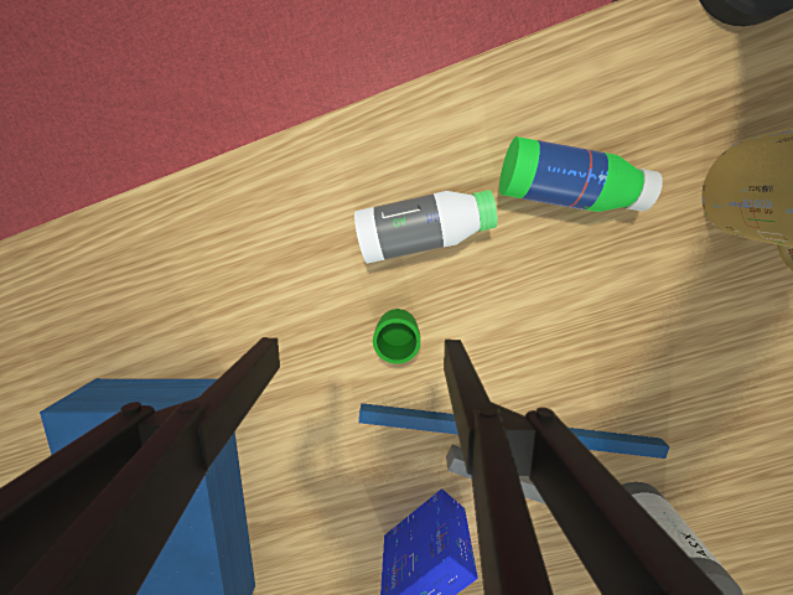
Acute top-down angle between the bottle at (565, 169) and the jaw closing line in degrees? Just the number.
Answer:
10
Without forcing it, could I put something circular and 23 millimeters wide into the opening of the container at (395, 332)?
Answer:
Yes.
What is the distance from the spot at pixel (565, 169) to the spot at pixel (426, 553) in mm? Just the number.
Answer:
340
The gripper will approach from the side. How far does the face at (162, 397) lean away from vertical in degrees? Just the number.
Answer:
0
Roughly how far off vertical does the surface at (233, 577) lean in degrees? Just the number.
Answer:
0
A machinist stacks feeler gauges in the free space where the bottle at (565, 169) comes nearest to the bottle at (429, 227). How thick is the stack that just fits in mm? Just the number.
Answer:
9
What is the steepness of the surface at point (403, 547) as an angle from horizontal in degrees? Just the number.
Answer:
90
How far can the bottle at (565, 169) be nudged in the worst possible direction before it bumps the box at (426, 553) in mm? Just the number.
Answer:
293
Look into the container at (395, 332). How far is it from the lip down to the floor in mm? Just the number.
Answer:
28
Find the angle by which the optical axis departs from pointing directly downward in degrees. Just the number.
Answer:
15
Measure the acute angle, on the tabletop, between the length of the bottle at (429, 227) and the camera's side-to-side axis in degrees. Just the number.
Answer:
12
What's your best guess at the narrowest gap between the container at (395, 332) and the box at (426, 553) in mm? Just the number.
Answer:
159
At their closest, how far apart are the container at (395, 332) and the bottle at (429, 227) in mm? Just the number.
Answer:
47
